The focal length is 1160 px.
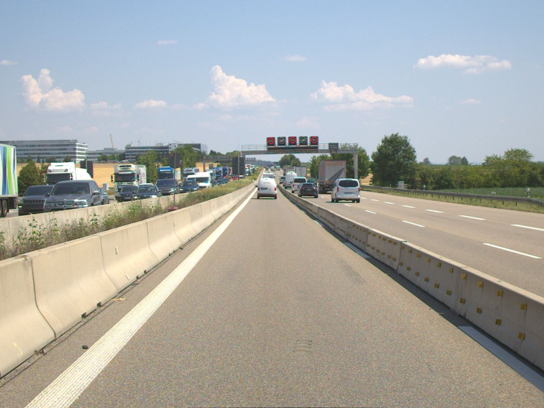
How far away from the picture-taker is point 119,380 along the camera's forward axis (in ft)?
29.5

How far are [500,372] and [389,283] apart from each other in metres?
8.25

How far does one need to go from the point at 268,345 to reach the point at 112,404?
3187mm

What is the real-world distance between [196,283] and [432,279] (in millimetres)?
3603

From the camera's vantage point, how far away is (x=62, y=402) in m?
8.09

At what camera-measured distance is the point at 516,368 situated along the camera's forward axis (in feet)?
32.1

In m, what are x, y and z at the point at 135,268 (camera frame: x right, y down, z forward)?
(-2.06, 0.97, 17.58)

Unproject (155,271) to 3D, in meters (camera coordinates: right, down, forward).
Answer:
(-1.93, 1.10, 19.23)

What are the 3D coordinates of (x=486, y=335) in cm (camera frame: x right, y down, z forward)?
(218, 133, 1182)

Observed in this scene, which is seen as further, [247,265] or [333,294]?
[247,265]

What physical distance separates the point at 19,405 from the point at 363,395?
8.01 ft

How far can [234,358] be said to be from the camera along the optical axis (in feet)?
33.4

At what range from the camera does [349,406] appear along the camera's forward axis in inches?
315

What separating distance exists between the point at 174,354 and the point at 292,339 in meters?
1.52

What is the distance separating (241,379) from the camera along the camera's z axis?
29.8 feet

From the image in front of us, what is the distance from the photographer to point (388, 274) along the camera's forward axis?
19.7 m

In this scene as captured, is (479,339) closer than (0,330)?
No

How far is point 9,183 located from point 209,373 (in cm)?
5479

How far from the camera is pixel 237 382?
8.96 meters

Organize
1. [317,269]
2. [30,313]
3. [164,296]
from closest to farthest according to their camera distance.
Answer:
[30,313]
[164,296]
[317,269]

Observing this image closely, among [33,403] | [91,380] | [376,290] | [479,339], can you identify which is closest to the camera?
[33,403]

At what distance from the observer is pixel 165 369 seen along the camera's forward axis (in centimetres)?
952

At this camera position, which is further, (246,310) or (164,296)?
(164,296)
